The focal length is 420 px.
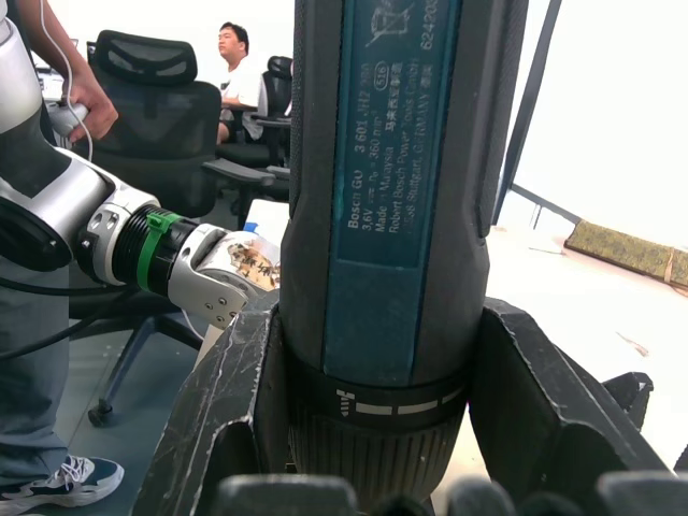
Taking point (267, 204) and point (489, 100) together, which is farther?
point (267, 204)

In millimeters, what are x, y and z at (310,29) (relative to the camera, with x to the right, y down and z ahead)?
(-5, -33, 62)

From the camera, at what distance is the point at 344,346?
0.069 meters

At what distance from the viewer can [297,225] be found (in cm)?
6.8

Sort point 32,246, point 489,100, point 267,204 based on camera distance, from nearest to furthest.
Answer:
point 489,100 → point 32,246 → point 267,204

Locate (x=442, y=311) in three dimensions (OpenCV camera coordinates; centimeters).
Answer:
(1.5, 0.8, 6.7)

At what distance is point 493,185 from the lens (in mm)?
65

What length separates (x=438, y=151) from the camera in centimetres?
6.0

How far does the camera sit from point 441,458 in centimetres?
8.3

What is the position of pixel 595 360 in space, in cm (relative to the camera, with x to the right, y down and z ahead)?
(22.3, 9.0, 38.4)

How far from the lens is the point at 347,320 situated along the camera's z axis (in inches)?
2.67

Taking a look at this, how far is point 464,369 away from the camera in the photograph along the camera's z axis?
7.6 cm

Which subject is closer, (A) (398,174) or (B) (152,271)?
(A) (398,174)

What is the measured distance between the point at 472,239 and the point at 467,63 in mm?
25

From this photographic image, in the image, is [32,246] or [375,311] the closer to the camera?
[375,311]

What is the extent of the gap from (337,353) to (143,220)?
0.248 metres

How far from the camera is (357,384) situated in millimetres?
71

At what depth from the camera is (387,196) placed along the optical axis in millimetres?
62

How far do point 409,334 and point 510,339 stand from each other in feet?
0.054

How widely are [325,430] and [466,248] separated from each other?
4.0cm

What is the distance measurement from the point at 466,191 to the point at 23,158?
285 millimetres

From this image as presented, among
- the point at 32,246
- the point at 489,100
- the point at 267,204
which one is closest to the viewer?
the point at 489,100
